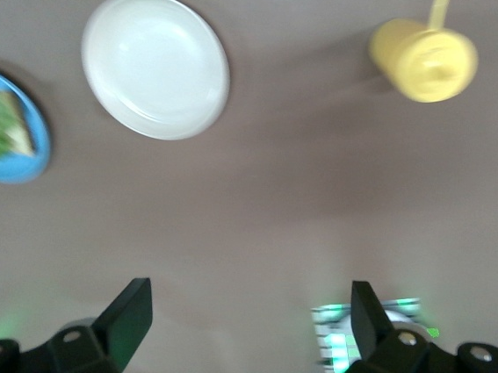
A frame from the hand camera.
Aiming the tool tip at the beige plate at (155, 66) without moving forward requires 15.9 cm to the left and 16.1 cm up.
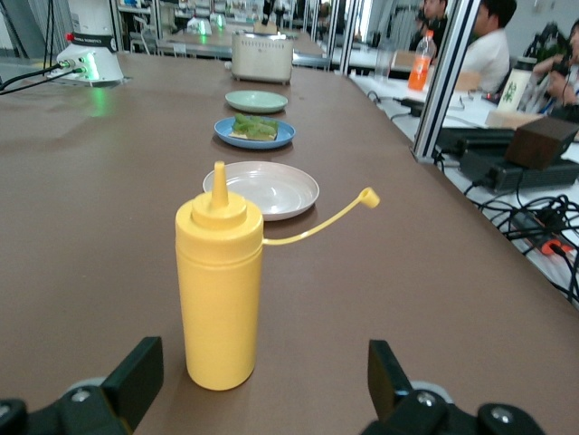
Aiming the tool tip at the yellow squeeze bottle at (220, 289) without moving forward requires 3.8 cm to the left and 0.1 cm up.
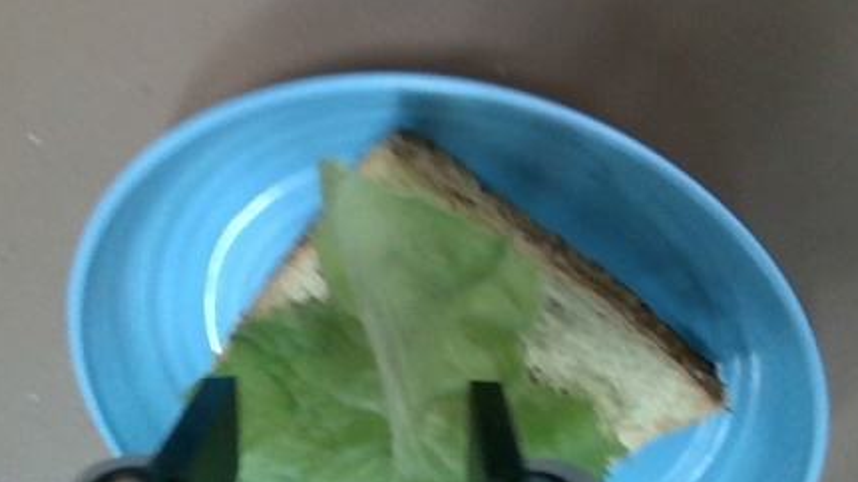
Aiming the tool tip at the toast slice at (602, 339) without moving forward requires 6.0 cm to the right and 0.7 cm up.
